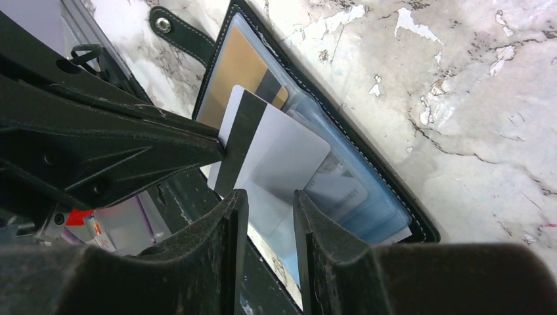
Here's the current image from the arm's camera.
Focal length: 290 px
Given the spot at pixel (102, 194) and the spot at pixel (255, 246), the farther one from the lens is the spot at pixel (255, 246).
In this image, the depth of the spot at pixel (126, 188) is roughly 0.160 metres.
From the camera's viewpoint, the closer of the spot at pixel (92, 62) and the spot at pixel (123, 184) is the spot at pixel (123, 184).
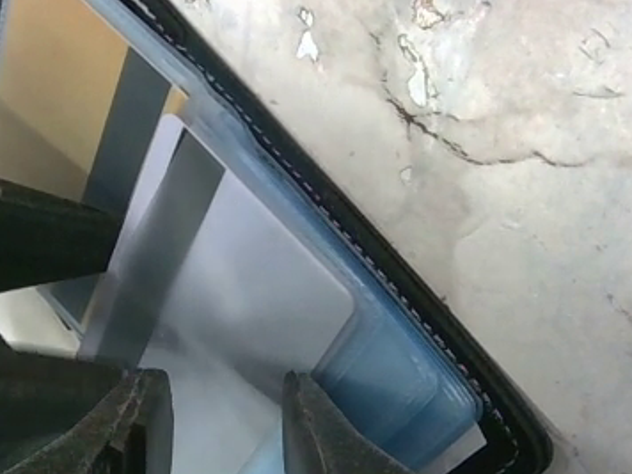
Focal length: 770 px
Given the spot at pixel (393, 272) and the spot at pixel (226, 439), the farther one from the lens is the spot at pixel (226, 439).
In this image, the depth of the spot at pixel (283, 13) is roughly 0.136 metres.
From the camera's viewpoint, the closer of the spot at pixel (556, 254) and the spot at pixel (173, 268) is the spot at pixel (556, 254).
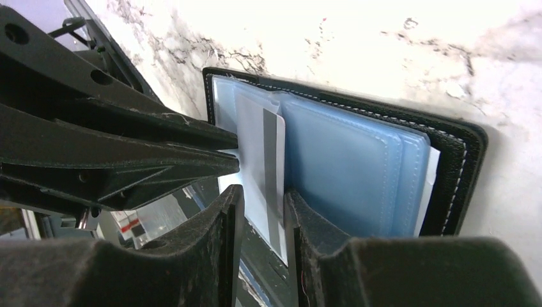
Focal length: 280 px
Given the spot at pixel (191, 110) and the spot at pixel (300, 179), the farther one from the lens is the spot at pixel (191, 110).
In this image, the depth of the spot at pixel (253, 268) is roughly 0.237 metres.
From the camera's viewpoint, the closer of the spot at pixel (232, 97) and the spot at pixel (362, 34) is the spot at pixel (362, 34).
